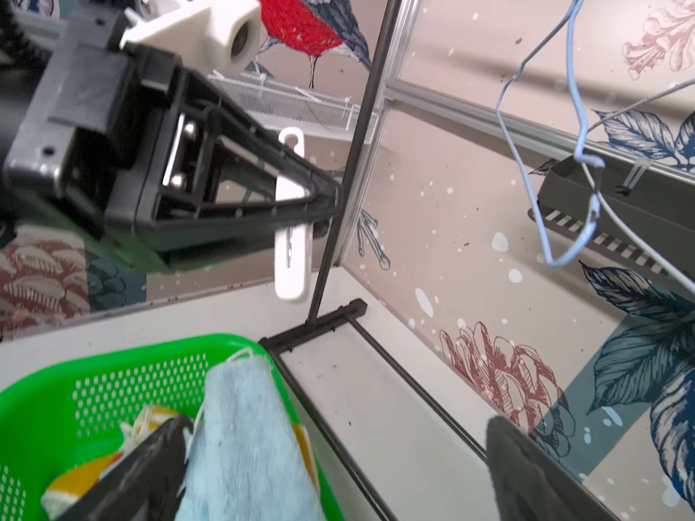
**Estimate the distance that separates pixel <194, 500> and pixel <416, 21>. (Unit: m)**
0.77 m.

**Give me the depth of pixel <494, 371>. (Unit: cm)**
63 cm.

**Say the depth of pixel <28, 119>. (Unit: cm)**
9 cm.

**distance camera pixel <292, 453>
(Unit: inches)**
10 in.

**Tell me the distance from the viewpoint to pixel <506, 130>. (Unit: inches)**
20 in.

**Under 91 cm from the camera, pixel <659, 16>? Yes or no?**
Yes.

